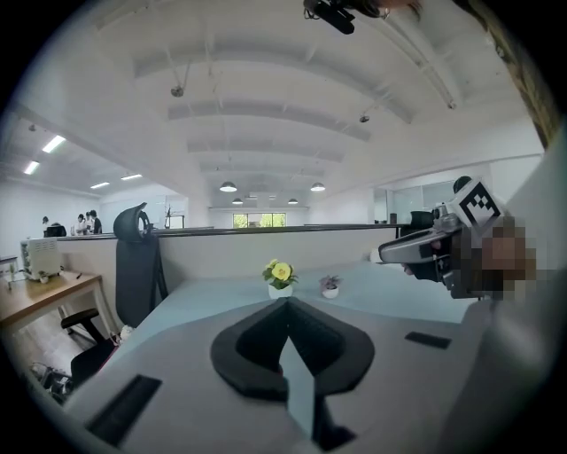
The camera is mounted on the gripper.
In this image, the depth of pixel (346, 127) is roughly 2.90 metres.
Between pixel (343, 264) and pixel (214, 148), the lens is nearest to pixel (343, 264).
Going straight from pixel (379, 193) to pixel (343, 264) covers 4.60 metres.
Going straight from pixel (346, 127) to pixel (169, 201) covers 6.12 metres.
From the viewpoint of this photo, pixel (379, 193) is 4.08 metres away.
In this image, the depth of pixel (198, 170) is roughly 4.26 metres.
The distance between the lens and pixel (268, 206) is 5.20 metres.
